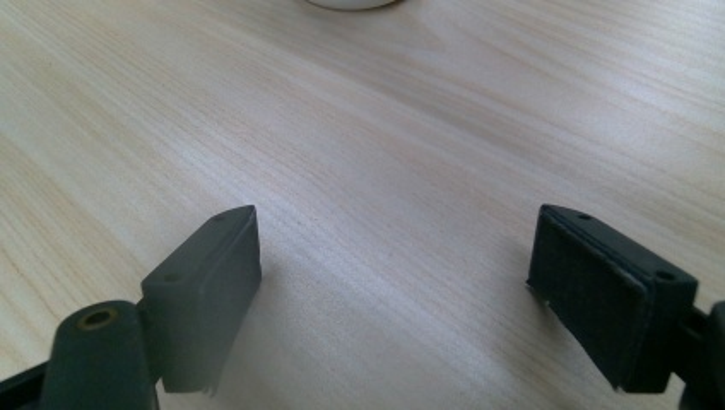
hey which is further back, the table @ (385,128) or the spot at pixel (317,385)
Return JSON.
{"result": "table @ (385,128)"}
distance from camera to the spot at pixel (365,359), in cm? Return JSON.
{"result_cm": 9.8}
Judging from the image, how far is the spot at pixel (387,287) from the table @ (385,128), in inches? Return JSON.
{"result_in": 2.3}
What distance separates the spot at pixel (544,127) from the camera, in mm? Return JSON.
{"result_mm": 134}
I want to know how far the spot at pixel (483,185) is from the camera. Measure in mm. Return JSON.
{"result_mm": 123}
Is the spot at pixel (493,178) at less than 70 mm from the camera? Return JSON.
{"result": false}
